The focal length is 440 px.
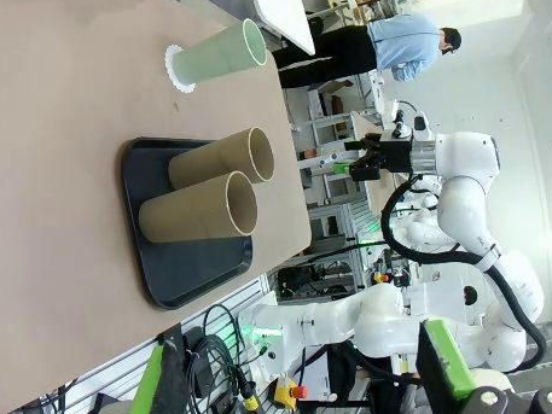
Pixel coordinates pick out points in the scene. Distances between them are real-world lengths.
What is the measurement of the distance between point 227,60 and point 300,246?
60.5 centimetres

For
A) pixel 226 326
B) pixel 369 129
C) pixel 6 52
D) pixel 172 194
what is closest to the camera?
pixel 6 52

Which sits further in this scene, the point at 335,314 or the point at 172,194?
the point at 335,314

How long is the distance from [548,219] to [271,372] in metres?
4.621

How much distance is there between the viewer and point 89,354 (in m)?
0.483

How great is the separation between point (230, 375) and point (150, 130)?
0.628 meters

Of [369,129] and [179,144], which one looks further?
[369,129]

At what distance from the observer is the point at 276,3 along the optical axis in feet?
4.628

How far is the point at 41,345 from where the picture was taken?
1.381 ft

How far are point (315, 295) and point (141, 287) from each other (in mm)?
2289

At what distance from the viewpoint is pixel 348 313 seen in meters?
1.062

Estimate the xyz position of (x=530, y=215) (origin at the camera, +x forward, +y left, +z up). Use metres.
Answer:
(4.648, -3.081, -0.096)

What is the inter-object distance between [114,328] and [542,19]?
4228 mm

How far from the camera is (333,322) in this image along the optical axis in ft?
3.513

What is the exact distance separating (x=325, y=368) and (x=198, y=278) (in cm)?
200.9

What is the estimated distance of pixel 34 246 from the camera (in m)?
0.440

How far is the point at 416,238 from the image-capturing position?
2.522m

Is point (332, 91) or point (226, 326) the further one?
point (332, 91)

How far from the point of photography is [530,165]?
4572mm

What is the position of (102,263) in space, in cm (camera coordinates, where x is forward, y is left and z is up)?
(53.5, 22.7, -7.4)

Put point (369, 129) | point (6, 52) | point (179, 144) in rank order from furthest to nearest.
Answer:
point (369, 129) > point (179, 144) > point (6, 52)

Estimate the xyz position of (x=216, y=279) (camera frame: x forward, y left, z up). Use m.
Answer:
(0.775, 0.107, -0.131)

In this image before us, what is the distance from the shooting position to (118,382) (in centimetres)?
69.6
